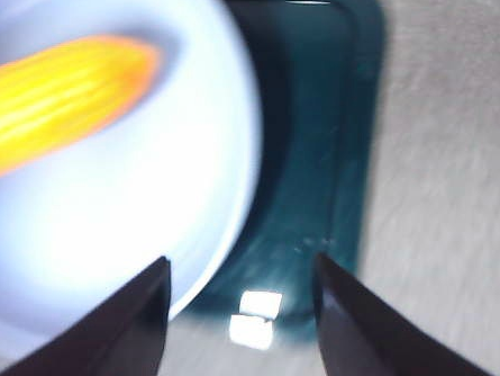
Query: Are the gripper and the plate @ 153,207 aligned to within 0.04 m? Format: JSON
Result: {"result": false}
